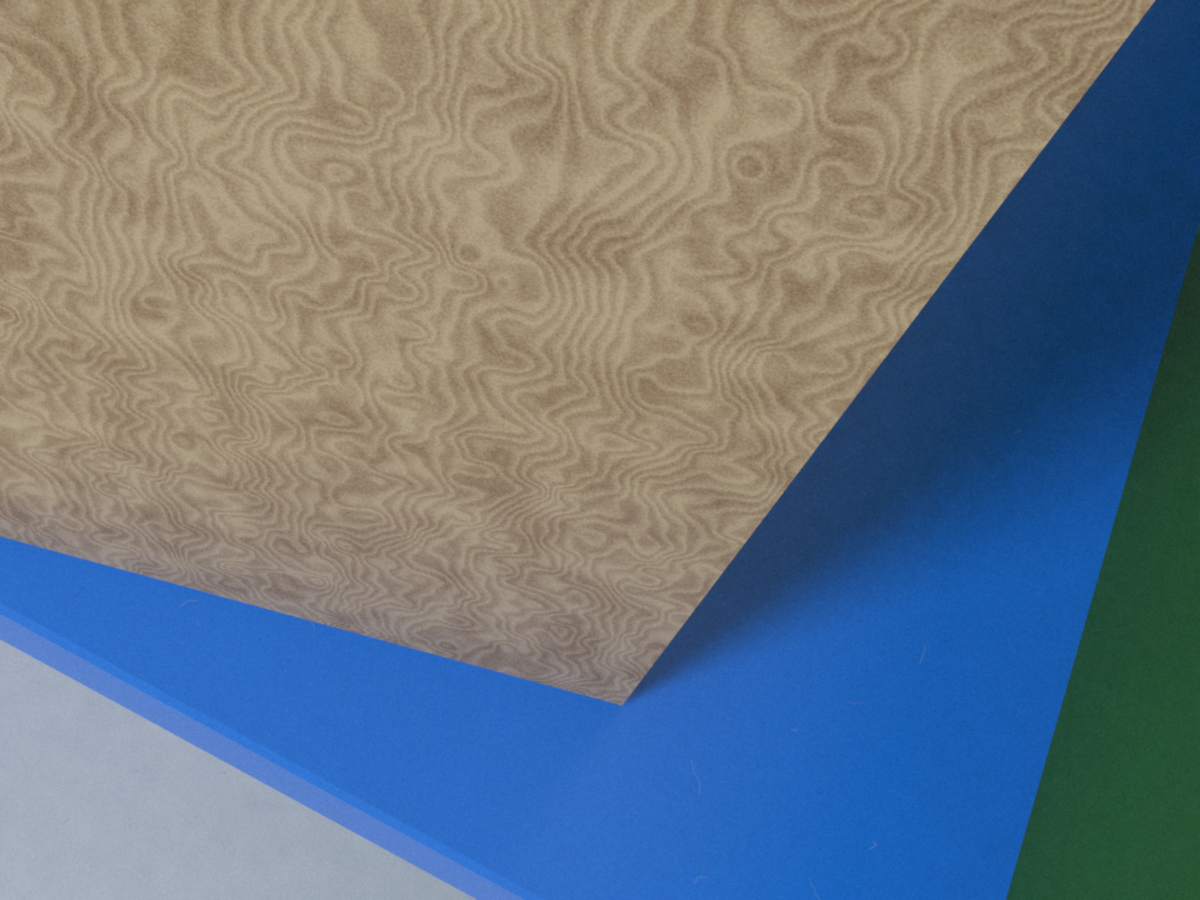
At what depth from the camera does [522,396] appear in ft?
0.871

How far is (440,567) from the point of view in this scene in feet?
1.109

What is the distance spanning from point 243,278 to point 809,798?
0.750 feet

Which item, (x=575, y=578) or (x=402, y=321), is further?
(x=575, y=578)

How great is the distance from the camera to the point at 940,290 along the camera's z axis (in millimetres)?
494

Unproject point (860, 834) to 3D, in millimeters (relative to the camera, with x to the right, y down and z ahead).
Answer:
(73, 108, 390)

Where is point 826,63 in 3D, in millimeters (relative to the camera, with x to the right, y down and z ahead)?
(30, -51, 183)

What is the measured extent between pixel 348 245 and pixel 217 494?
113 millimetres

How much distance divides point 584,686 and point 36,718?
864mm

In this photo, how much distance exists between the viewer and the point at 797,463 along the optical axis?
0.267m

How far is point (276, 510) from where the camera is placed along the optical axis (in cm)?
32.9

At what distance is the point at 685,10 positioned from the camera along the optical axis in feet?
0.590

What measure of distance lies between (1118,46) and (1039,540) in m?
0.302

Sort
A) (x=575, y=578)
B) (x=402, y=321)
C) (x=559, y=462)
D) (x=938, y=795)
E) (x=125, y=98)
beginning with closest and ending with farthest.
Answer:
(x=125, y=98), (x=402, y=321), (x=559, y=462), (x=575, y=578), (x=938, y=795)

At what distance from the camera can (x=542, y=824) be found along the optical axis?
0.371 m

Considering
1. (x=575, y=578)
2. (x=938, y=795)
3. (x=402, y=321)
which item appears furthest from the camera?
(x=938, y=795)

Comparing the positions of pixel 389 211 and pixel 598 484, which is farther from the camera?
pixel 598 484

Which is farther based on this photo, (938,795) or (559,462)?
(938,795)

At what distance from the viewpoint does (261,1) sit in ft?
0.632

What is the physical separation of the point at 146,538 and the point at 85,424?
0.055m

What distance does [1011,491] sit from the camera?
459 millimetres

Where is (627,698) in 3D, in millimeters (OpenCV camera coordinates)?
(8, 69, 387)

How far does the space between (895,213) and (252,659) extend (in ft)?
0.780
